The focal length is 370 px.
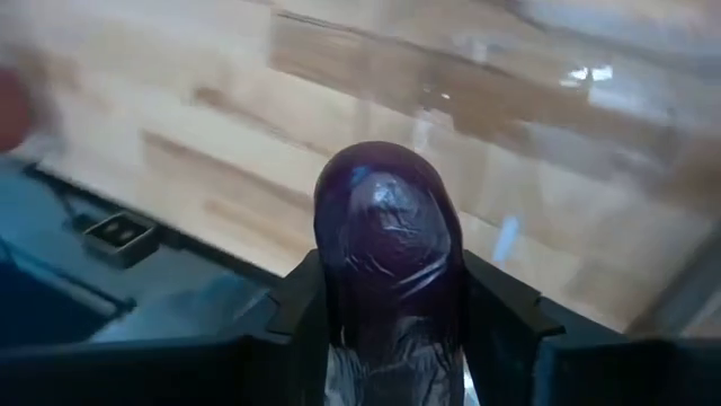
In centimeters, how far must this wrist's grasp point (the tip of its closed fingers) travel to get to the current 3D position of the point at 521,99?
16.1

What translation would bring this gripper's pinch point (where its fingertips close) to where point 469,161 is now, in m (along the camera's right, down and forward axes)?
(0.058, -0.046, 0.136)

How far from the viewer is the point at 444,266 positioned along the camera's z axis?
8.8 cm

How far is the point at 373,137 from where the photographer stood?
0.258 m

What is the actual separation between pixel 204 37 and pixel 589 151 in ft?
0.895

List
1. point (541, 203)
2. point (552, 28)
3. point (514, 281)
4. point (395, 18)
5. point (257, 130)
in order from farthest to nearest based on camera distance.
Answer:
1. point (257, 130)
2. point (541, 203)
3. point (395, 18)
4. point (552, 28)
5. point (514, 281)

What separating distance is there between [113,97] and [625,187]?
1.302 ft

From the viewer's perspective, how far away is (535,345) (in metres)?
0.061

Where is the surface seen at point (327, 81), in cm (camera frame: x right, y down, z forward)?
(-2.8, -8.4, 25.2)

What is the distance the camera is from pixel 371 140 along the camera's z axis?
0.852 feet

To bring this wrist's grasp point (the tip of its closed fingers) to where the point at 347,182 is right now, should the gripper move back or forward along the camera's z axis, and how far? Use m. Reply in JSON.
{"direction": "back", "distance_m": 0.021}

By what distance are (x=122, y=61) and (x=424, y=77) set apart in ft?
0.804

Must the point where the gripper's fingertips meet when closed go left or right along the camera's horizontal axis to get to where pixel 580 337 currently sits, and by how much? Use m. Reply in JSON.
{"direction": "right", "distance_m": 0.024}

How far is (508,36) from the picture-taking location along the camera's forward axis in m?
0.209

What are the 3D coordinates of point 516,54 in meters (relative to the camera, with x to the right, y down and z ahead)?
(0.087, -0.087, 0.212)

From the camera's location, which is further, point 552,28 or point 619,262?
point 619,262

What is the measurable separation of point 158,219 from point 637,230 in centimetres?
40.0

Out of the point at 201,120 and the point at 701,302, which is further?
the point at 201,120

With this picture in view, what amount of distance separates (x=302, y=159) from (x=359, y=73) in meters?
0.080

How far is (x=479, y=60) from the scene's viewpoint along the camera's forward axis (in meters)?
0.219

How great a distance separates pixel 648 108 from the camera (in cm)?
20.4

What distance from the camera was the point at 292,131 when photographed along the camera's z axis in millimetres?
275

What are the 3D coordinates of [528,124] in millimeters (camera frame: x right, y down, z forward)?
(100, -49, 225)

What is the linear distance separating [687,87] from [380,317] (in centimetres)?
22.1

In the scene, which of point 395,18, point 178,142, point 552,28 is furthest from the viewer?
point 178,142

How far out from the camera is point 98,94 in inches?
12.38

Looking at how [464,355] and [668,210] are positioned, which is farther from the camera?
[668,210]
